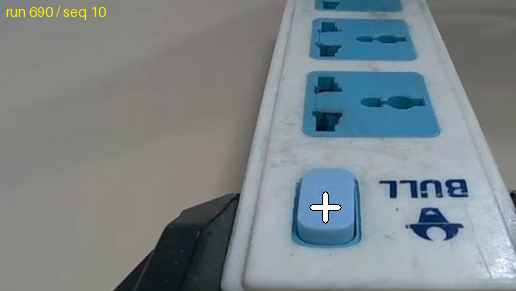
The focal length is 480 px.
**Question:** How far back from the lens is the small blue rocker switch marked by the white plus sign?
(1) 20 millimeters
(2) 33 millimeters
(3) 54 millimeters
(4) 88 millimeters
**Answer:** 4

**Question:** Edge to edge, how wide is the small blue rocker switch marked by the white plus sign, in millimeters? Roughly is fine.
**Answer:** 13 millimeters

